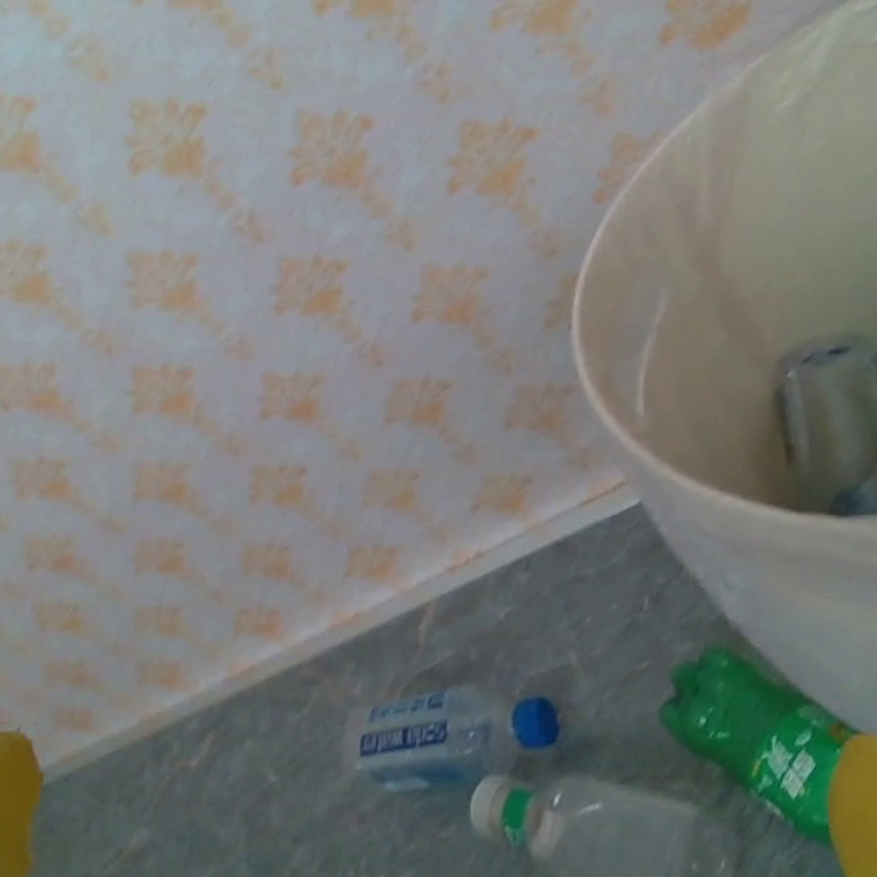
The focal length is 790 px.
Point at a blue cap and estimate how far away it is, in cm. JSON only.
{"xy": [536, 723], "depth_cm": 52.0}
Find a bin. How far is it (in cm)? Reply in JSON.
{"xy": [817, 200], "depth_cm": 37.2}
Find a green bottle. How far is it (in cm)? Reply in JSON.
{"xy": [741, 719], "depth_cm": 42.7}
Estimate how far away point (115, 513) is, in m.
0.661
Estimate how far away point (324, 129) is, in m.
0.454
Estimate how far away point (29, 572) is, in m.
0.705
